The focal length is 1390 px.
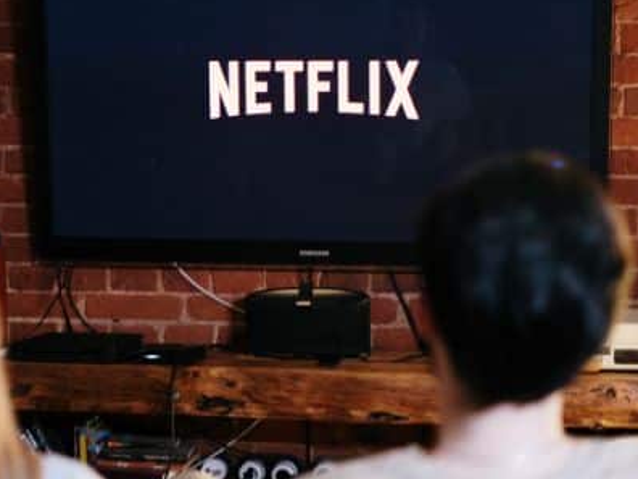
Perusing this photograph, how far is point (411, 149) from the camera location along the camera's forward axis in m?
3.68

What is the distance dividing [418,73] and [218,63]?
533 millimetres

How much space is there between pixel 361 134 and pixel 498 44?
0.42 m

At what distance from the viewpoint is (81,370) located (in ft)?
11.7

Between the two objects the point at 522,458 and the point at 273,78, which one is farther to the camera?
the point at 273,78

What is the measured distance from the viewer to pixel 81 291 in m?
3.91

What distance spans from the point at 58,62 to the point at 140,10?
0.89 feet

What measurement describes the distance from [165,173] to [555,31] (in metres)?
1.10

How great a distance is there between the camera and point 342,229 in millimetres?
3727

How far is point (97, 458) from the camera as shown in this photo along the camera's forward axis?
12.1ft

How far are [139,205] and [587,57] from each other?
125 cm

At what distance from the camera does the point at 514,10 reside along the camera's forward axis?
3606 mm

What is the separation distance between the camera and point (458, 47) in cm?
364

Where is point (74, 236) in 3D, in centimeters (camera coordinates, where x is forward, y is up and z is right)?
(383, 1, -68)

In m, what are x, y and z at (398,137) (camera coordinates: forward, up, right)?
(3.67, 0.27, 0.21)

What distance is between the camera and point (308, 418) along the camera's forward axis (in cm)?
355

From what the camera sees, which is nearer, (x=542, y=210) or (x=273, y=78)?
(x=542, y=210)

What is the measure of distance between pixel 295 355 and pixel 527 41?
1.01 m

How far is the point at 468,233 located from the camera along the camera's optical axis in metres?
1.26

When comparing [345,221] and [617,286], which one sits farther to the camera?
[345,221]

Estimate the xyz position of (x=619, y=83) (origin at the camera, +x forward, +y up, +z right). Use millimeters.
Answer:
(3690, 411, 789)
